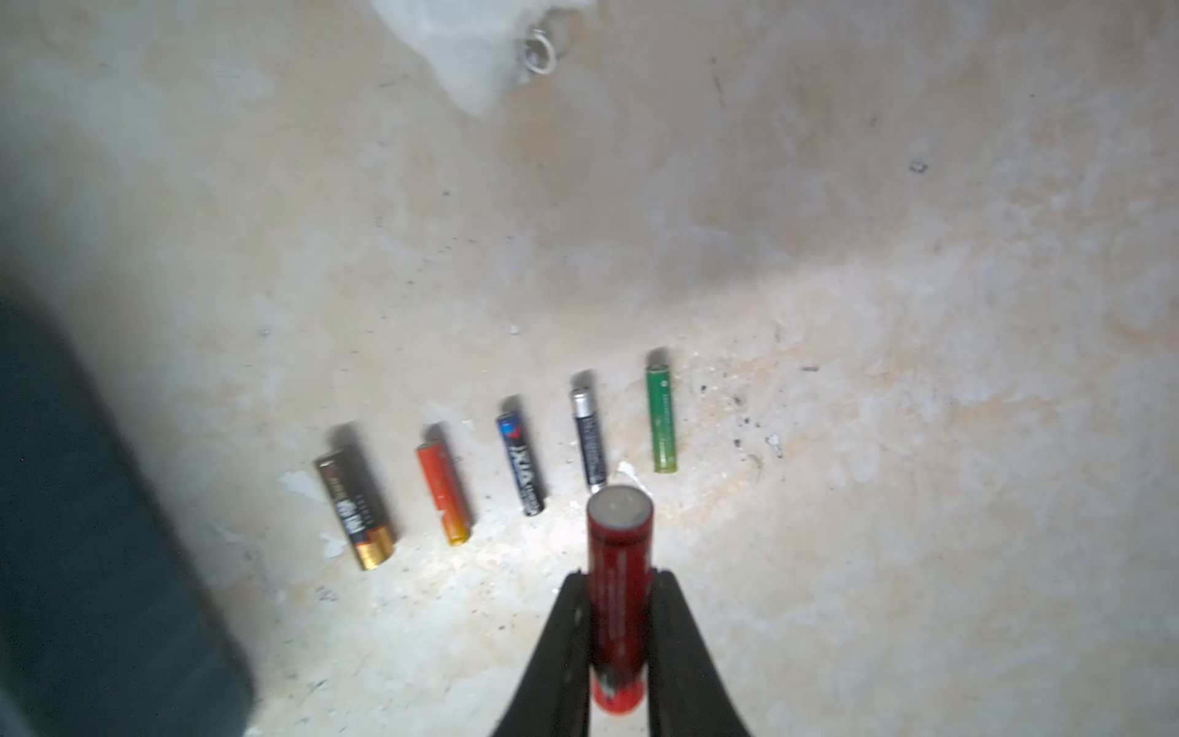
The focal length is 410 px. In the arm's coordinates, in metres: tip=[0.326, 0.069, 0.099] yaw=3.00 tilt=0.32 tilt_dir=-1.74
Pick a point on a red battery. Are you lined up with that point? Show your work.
Red battery: at (619, 510)
Where the gripper would land: (621, 601)
Gap right in the image ≈ -0.001 m
Gap up in the image ≈ 0.028 m
Image right, in the arm's axes = (cos(yaw), sin(yaw)) = (cos(3.00), sin(3.00)) = (-0.990, 0.141)
Image up, in the arm's axes = (-sin(yaw), cos(yaw)) = (-0.141, -0.990)
Move = gap right × image right + gap up × image up = -0.001 × (-0.990, 0.141) + 0.028 × (-0.141, -0.990) = (-0.003, -0.028) m
New position = tip + move = (0.326, 0.069) + (-0.003, -0.028) = (0.323, 0.041) m
Length of the move = √((-0.003)² + (-0.028)²) = 0.028 m
Lined up (within 0.02 m)? 0.028 ≥ 0.02, so no
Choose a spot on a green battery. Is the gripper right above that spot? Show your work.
Green battery: at (657, 372)
Where the gripper would land: (621, 601)
Gap right in the image ≈ 0.019 m
Gap up in the image ≈ 0.037 m
Image right, in the arm's axes = (cos(yaw), sin(yaw)) = (cos(3.00), sin(3.00)) = (-0.990, 0.141)
Image up, in the arm's axes = (-sin(yaw), cos(yaw)) = (-0.141, -0.990)
Move = gap right × image right + gap up × image up = 0.019 × (-0.990, 0.141) + 0.037 × (-0.141, -0.990) = (-0.024, -0.034) m
New position = tip + move = (0.326, 0.069) + (-0.024, -0.034) = (0.302, 0.035) m
Length of the move = √((-0.024)² + (-0.034)²) = 0.042 m
Lined up (within 0.02 m)? 0.042 ≥ 0.02, so no
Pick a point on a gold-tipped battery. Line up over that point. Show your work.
Gold-tipped battery: at (341, 467)
Where the gripper would land: (621, 601)
Gap right in the image ≈ -0.109 m
Gap up in the image ≈ 0.000 m
Image right, in the arm's axes = (cos(yaw), sin(yaw)) = (cos(3.00), sin(3.00)) = (-0.990, 0.141)
Image up, in the arm's axes = (-sin(yaw), cos(yaw)) = (-0.141, -0.990)
Move = gap right × image right + gap up × image up = -0.109 × (-0.990, 0.141) + 0.000 × (-0.141, -0.990) = (0.108, -0.015) m
New position = tip + move = (0.326, 0.069) + (0.108, -0.015) = (0.434, 0.054) m
Length of the move = √(0.108² + (-0.015)²) = 0.109 m
Already lined up (within 0.02 m)? 0.109 ≥ 0.02, so no
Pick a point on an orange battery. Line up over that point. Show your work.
Orange battery: at (431, 454)
Where the gripper would land: (621, 601)
Gap right in the image ≈ -0.073 m
Gap up in the image ≈ 0.004 m
Image right, in the arm's axes = (cos(yaw), sin(yaw)) = (cos(3.00), sin(3.00)) = (-0.990, 0.141)
Image up, in the arm's axes = (-sin(yaw), cos(yaw)) = (-0.141, -0.990)
Move = gap right × image right + gap up × image up = -0.073 × (-0.990, 0.141) + 0.004 × (-0.141, -0.990) = (0.072, -0.014) m
New position = tip + move = (0.326, 0.069) + (0.072, -0.014) = (0.398, 0.055) m
Length of the move = √(0.072² + (-0.014)²) = 0.073 m
Already lined up (within 0.02 m)? 0.073 ≥ 0.02, so no
